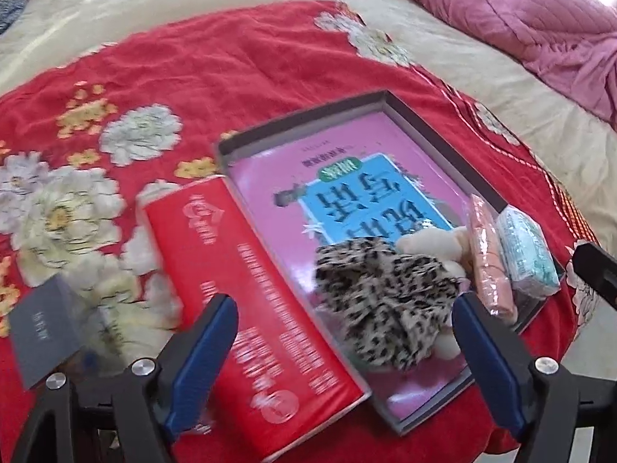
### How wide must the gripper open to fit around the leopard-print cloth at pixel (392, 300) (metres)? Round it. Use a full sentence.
The width of the leopard-print cloth at pixel (392, 300) is 0.08 metres.

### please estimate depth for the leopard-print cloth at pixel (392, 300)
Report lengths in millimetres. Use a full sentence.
The distance between the lens and the leopard-print cloth at pixel (392, 300) is 206 millimetres.

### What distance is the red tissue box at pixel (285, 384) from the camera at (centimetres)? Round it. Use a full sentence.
From the lens, the red tissue box at pixel (285, 384) is about 15 centimetres away.

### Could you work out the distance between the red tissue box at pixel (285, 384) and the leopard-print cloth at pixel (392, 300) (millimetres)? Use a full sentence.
The actual distance between the red tissue box at pixel (285, 384) and the leopard-print cloth at pixel (392, 300) is close to 85 millimetres.

